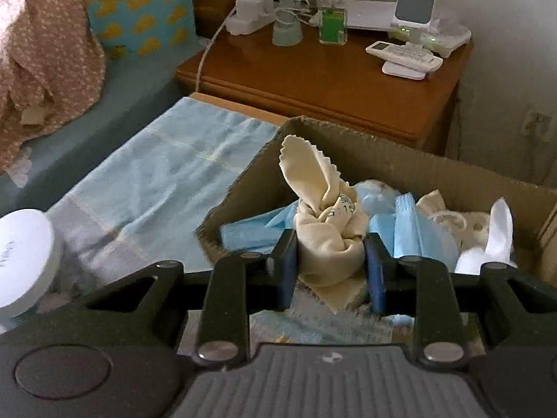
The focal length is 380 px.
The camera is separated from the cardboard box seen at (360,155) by 12 inches.
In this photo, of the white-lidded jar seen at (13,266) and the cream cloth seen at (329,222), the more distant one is the white-lidded jar.
